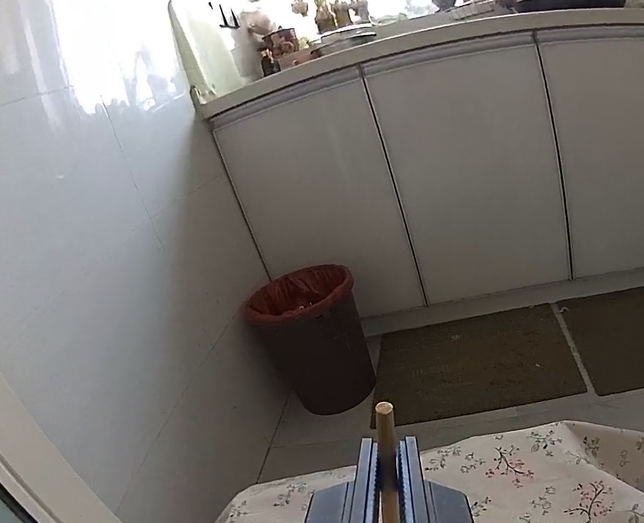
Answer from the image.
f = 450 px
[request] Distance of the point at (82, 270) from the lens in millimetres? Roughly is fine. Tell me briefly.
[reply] I'd say 635 millimeters.
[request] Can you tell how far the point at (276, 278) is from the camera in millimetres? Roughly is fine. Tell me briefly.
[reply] Its depth is about 1243 millimeters.
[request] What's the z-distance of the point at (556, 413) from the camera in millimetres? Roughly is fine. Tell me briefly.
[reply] Approximately 786 millimeters.
